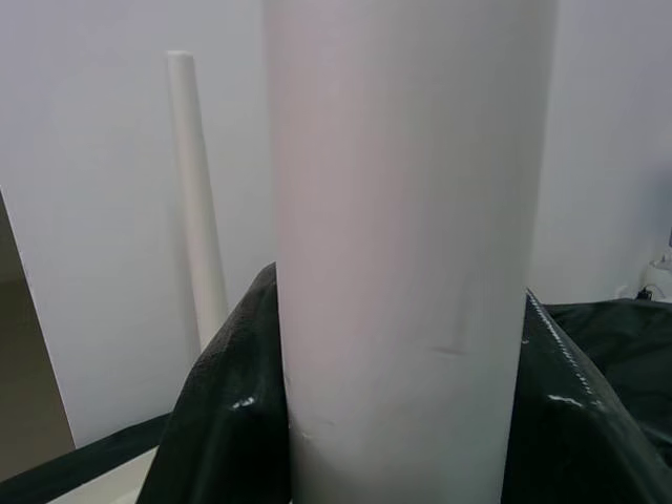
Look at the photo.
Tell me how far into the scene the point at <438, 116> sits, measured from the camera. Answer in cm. Roughly 5.3cm
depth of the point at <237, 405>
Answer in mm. Roughly 54mm
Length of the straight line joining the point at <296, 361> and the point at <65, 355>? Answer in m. Roughly 0.512m
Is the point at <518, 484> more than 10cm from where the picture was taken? No
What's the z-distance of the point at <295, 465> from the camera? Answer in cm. Roughly 6.1cm
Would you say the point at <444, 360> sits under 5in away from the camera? Yes
